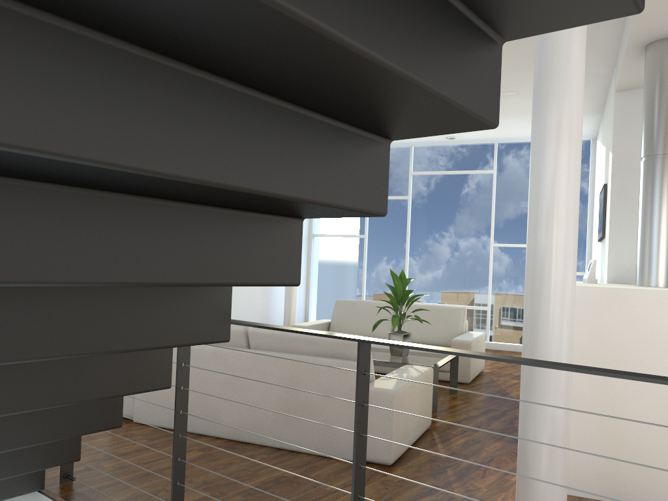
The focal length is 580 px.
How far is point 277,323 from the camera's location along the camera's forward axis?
22.5 ft

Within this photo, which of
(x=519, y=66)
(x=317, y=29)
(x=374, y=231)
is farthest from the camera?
(x=374, y=231)

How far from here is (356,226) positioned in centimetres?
741

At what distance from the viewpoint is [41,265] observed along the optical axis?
922mm

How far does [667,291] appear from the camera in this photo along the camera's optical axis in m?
2.22

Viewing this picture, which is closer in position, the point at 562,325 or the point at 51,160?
the point at 51,160

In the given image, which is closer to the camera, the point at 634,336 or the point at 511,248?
the point at 634,336

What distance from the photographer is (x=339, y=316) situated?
5537 millimetres

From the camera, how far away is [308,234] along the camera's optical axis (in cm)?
758

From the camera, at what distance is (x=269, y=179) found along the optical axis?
0.98 metres

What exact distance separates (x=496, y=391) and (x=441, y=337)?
0.88 meters

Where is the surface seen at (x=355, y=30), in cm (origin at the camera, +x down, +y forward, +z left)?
(-30, 74, -3)

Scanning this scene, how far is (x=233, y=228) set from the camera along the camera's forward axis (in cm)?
124

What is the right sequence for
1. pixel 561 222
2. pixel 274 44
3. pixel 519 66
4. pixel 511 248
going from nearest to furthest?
pixel 274 44 < pixel 561 222 < pixel 519 66 < pixel 511 248

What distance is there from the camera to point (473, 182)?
22.6ft

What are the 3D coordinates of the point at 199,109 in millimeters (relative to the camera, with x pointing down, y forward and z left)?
(-231, 856, 199)

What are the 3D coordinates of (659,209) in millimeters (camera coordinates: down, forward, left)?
(-303, 3138, -1768)

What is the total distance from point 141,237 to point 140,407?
2257mm

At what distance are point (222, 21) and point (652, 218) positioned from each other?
3108 millimetres

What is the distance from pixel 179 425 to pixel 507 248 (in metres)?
5.55

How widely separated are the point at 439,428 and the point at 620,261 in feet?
6.17

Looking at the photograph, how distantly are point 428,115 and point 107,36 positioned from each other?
0.55 meters

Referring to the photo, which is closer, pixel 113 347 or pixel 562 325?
pixel 113 347
